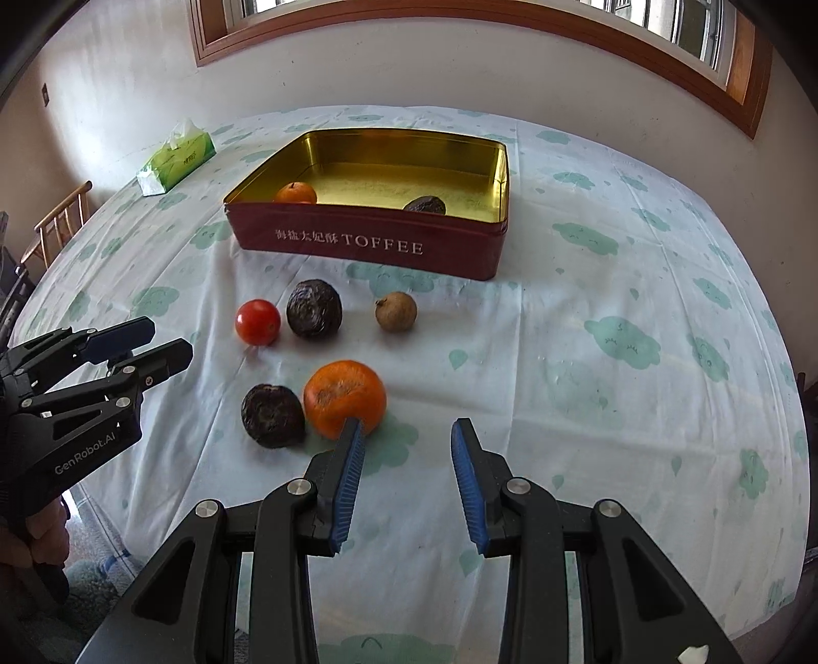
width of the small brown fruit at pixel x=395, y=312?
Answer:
About 2.6 cm.
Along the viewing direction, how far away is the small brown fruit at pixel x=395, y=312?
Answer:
About 18.6 cm.
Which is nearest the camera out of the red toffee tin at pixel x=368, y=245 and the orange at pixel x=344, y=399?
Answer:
The orange.
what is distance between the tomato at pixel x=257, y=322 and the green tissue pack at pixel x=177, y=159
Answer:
About 45.4 cm.
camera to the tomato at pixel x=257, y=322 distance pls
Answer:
About 18.1 cm.
